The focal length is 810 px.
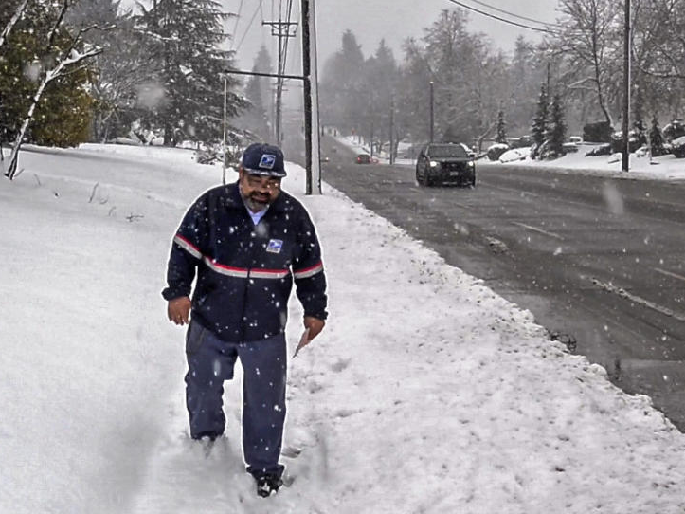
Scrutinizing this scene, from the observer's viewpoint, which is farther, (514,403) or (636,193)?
(636,193)

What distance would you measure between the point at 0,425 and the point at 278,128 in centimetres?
4482

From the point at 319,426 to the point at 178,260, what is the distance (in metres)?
1.76

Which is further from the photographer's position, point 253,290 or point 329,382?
point 329,382

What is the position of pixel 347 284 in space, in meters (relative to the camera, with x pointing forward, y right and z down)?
(9.96, 0.06, 0.33)

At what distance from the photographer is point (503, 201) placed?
22.3 m

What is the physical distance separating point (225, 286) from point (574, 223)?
13868 millimetres

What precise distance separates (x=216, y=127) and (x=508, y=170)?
17451 millimetres

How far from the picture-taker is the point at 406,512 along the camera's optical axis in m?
4.10

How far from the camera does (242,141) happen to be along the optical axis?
5260cm

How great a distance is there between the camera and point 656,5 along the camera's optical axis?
44.4 meters

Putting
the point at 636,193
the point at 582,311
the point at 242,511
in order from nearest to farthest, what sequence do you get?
the point at 242,511, the point at 582,311, the point at 636,193

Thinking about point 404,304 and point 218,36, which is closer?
point 404,304

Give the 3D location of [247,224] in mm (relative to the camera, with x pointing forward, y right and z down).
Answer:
(3987, -469, -162)

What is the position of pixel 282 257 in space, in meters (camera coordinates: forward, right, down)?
(4.06, -0.30, 0.00)

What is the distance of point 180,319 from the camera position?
13.3ft

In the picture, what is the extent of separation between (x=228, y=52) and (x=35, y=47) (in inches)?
1269

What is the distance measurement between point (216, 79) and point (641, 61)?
25597mm

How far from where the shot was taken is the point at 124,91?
143 feet

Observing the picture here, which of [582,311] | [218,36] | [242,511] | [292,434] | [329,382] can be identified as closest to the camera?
[242,511]

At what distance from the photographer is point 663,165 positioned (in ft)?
127

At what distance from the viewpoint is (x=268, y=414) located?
165 inches

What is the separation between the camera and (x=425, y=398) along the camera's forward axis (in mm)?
5677
